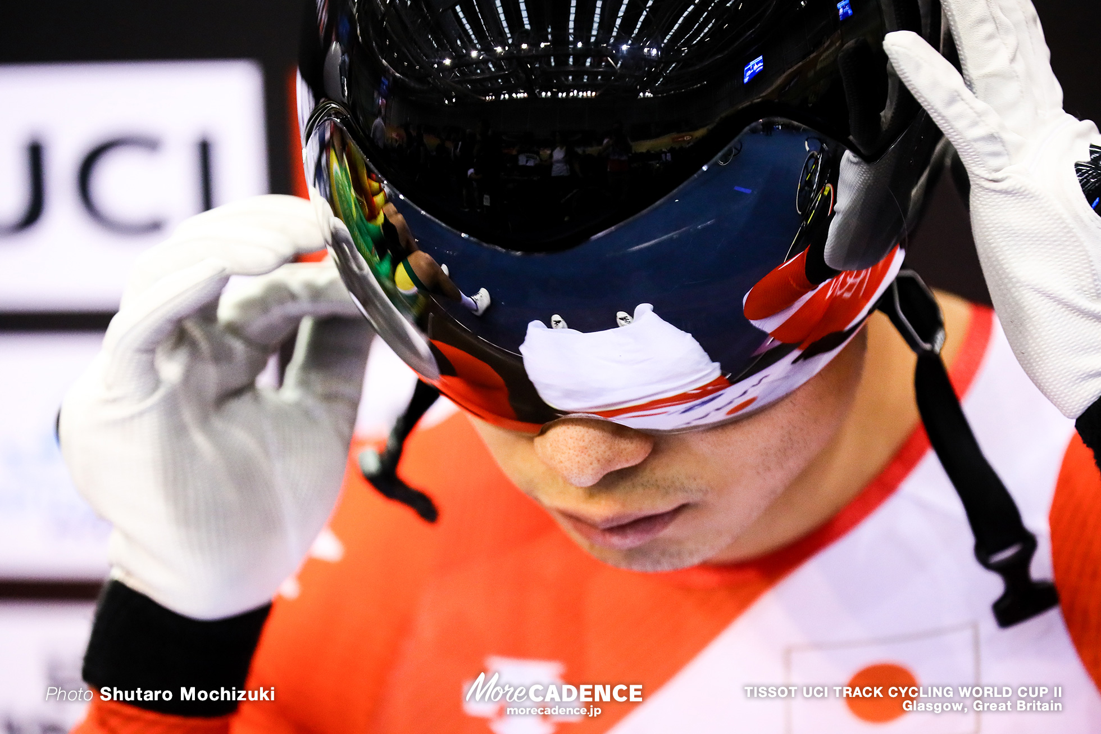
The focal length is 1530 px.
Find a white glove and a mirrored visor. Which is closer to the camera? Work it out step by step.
White glove: pixel (209, 415), depth ~ 59.8 cm
Mirrored visor: pixel (608, 288), depth ~ 43.7 cm
Depths: 43.7 < 59.8
Closer to the camera: mirrored visor
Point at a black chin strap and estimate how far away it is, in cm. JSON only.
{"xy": [965, 458], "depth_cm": 58.4}
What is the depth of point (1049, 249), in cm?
47.2
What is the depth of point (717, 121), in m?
0.42
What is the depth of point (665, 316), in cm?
44.3
